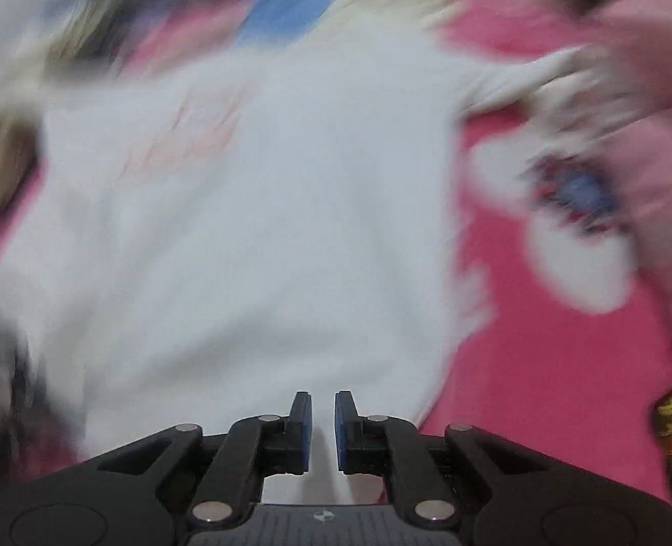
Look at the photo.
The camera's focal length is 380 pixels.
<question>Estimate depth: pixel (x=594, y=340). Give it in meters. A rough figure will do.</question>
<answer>0.18</answer>
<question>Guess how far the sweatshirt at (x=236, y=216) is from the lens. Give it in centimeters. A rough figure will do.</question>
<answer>25</answer>
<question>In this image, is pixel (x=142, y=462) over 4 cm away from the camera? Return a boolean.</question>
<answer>True</answer>
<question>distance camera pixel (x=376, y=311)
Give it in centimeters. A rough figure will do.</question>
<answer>21</answer>
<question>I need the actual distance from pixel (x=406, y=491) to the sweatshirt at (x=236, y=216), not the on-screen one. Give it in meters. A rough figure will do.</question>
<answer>0.23</answer>
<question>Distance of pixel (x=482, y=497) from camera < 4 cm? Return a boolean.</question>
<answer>False</answer>
